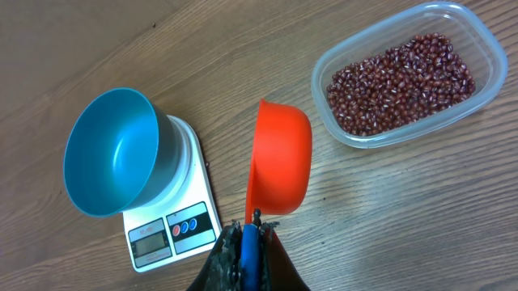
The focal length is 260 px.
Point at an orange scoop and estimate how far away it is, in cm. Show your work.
Location: (281, 152)
Opposite edges: (274, 214), (288, 106)
Apparent size = sqrt((288 - 274)^2 + (214 - 106)^2) = 109 px
Actual size: about 5.3 cm
Depth = focal length * actual size / apparent size = 260 * 5.3 / 109 = 12.6 cm
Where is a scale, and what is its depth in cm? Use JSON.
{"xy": [171, 226], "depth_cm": 36.9}
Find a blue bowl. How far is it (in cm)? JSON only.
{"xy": [123, 149], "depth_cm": 40.7}
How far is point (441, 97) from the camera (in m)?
0.260
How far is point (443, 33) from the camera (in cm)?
27.0
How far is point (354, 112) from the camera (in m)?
0.286
